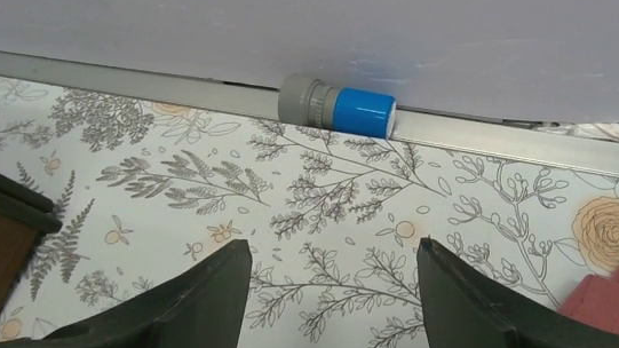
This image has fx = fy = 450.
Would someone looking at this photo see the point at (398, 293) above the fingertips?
no

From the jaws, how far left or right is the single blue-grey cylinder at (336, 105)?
0.1 cm to the right

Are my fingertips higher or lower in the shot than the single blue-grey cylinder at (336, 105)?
lower

